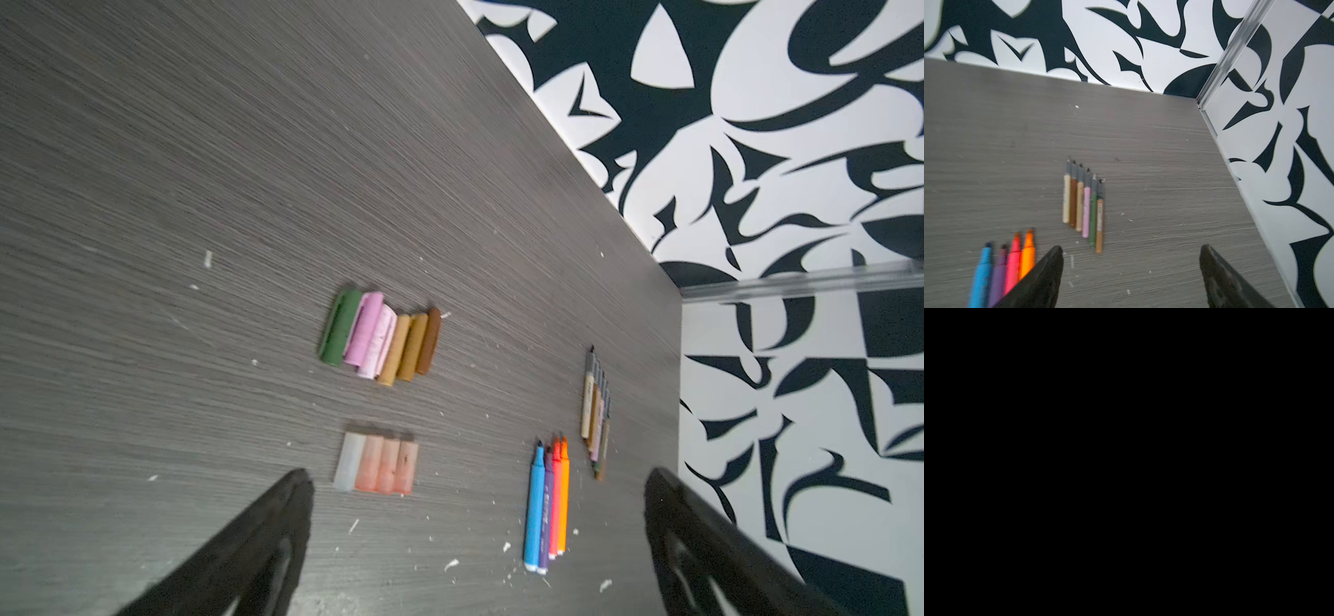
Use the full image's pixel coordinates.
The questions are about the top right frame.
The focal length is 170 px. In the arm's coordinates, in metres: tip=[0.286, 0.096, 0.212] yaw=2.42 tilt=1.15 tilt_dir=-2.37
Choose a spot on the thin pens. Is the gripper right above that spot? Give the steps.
Thin pens: pixel (1086, 203)
Spot straight below the gripper: (1111, 285)
Error right in the image: about -0.055 m
Error up in the image: about 0.108 m
Image right, in the arm's axes = (cos(yaw), sin(yaw)) = (cos(2.42), sin(2.42)) = (-0.751, 0.661)
Image up, in the arm's axes = (-sin(yaw), cos(yaw)) = (-0.661, -0.751)
Move = error right * image right + error up * image up = -0.055 * (-0.751, 0.661) + 0.108 * (-0.661, -0.751) = (-0.030, -0.117) m
Target = tip + move = (0.286, 0.096) + (-0.030, -0.117) = (0.256, -0.021) m
Distance to move = sqrt((-0.030)^2 + (-0.117)^2) = 0.121 m
Lined up (within 0.02 m)? 0.121 >= 0.02, so no
